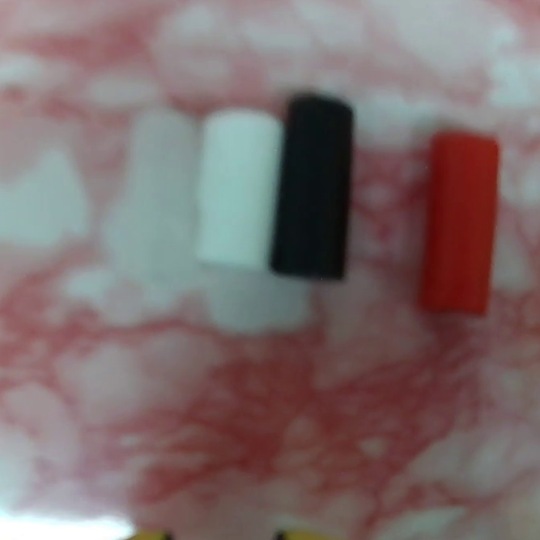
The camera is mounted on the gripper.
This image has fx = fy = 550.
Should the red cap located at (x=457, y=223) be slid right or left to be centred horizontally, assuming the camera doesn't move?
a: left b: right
a
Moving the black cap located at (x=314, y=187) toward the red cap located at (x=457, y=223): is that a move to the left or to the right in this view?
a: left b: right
b
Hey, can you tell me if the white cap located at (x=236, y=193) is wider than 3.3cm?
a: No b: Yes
a
